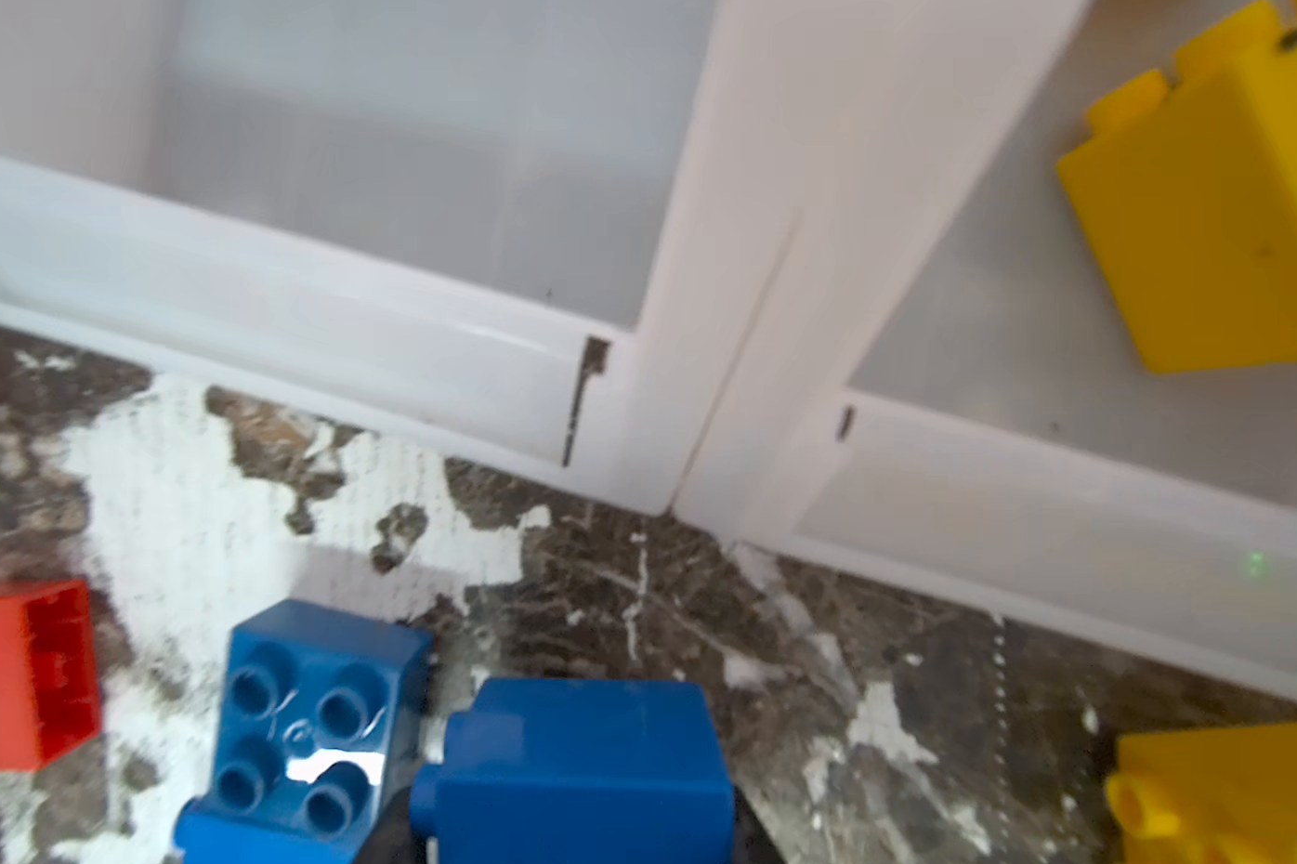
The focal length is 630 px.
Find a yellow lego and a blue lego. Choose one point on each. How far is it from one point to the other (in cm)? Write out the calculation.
Yellow lego: at (1264, 181), depth ≈ 7.9 cm
Blue lego: at (576, 801), depth ≈ 8.2 cm
Gap across the image ≈ 11.4 cm
Depth gap = 8.2 - 7.9 = 0.3 cm
Straight-line distance = √(gap across the image² + depth gap²) = √(11.4² + 0.3²) = 11.4 cm
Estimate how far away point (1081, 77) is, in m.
0.107
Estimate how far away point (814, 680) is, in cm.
12.0
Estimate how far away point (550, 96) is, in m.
0.115
